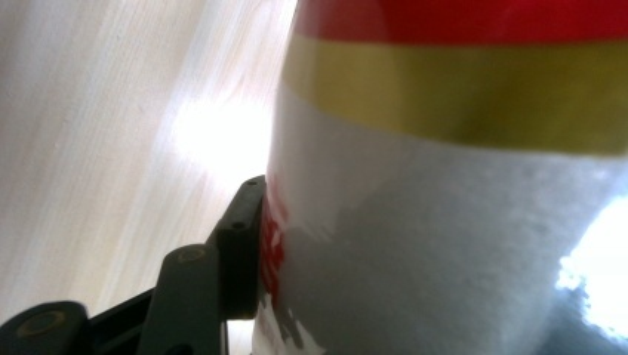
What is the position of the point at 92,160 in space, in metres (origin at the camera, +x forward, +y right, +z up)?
(0.162, -0.112, 0.009)

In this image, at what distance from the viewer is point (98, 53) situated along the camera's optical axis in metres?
0.151

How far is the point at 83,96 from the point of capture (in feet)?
0.490

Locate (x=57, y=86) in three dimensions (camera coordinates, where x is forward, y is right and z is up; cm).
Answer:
(13.8, -11.0, 3.9)

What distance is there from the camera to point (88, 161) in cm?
16.0

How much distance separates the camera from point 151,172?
7.98 inches

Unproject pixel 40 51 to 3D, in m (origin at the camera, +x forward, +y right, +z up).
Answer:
(0.129, -0.110, 0.051)

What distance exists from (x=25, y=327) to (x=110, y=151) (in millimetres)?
137

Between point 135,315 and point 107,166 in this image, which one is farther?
point 107,166

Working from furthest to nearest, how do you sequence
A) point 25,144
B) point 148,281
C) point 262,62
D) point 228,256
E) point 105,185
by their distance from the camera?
point 262,62, point 148,281, point 105,185, point 25,144, point 228,256

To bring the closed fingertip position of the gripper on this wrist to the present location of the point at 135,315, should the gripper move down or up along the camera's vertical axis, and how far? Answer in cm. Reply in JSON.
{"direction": "down", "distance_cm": 2.2}

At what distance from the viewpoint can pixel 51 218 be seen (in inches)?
5.87

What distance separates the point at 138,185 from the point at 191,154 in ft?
0.164

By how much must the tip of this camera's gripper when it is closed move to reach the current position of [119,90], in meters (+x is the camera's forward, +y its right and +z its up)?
(0.054, -0.110, 0.052)

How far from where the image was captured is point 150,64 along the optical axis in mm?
181

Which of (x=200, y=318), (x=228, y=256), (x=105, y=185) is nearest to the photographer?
(x=200, y=318)

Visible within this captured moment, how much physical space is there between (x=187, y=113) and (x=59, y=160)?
8.8cm

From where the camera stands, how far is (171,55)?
194 mm

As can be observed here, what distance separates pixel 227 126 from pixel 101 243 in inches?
5.18

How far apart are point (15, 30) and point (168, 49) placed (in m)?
0.078

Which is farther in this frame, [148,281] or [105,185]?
[148,281]

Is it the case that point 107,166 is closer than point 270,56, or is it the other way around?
point 107,166

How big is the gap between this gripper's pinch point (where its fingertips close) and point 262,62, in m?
0.230

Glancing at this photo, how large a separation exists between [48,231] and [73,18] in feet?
0.317

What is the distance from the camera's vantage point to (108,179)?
17.4 centimetres

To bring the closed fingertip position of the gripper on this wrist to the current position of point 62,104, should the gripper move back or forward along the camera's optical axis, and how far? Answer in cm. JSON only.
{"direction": "forward", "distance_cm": 3.0}

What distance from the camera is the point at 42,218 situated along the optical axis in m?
0.145
